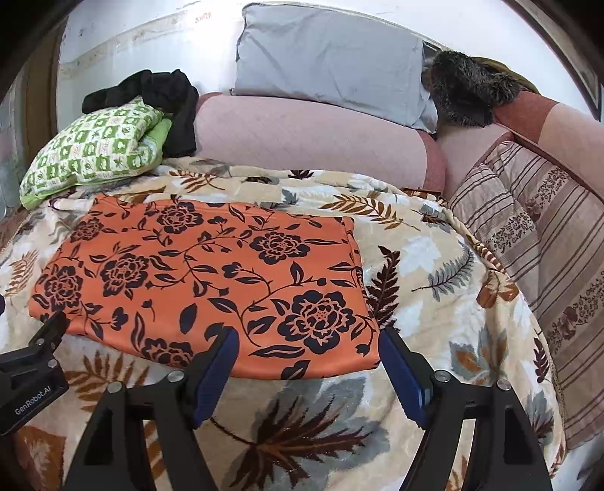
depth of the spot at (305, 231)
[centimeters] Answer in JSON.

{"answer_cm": 34.3}

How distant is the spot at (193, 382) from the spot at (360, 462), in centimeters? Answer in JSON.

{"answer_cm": 17.5}

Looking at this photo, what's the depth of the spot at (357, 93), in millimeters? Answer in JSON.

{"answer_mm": 513}

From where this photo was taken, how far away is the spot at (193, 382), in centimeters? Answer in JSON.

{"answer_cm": 6.8}

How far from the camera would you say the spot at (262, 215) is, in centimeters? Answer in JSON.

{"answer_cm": 36.3}

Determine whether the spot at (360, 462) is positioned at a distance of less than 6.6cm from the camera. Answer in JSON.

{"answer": false}

